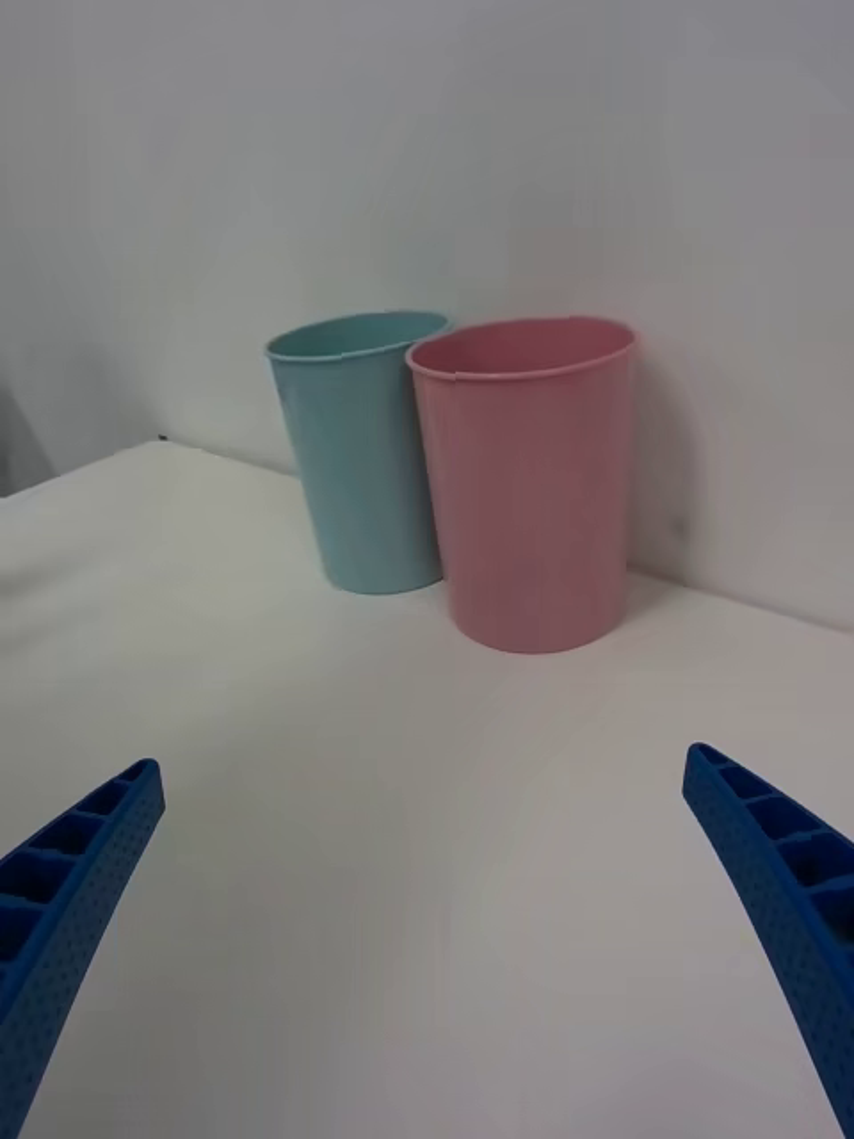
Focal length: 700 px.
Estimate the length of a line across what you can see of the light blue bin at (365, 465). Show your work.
Real size ≈ 26.4 cm
Opposite edges: (357, 315), (357, 593)
Size in the image = 593 - 315 = 278 px
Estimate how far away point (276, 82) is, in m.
0.657
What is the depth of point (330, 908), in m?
0.381
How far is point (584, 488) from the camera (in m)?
0.482
